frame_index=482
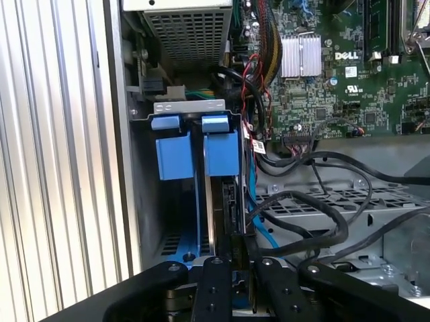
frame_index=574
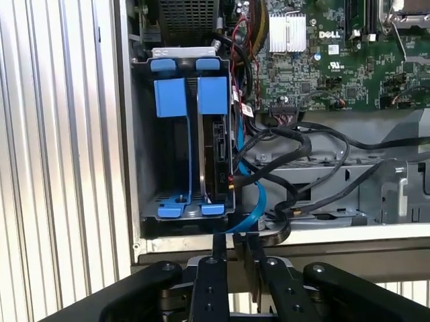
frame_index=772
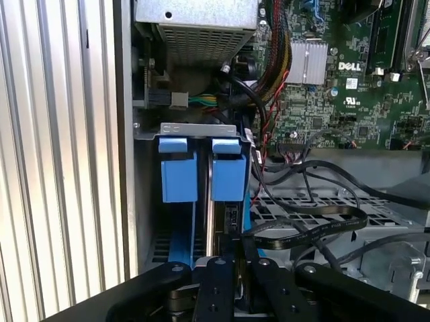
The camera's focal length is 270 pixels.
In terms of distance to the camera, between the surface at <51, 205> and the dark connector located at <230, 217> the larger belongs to the surface at <51, 205>.
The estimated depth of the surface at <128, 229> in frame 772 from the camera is 15cm.
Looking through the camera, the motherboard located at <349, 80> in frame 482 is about 30cm away.
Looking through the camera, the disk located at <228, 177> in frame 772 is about 16cm away.
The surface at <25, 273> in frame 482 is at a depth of 33cm.
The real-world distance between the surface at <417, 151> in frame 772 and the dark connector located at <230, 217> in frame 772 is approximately 30cm.
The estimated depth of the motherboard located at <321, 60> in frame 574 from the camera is 33cm.
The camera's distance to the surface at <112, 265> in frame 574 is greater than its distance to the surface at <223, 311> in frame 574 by 28cm.
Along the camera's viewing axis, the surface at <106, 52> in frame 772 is 29cm out.
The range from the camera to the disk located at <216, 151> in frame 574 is 20cm.
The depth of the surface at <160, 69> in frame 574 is 18cm.
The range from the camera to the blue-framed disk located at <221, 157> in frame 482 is 17cm.
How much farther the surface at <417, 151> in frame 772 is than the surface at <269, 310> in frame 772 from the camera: 25cm.
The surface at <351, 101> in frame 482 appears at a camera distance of 30cm.
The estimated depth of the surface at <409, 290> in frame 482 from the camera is 19cm.
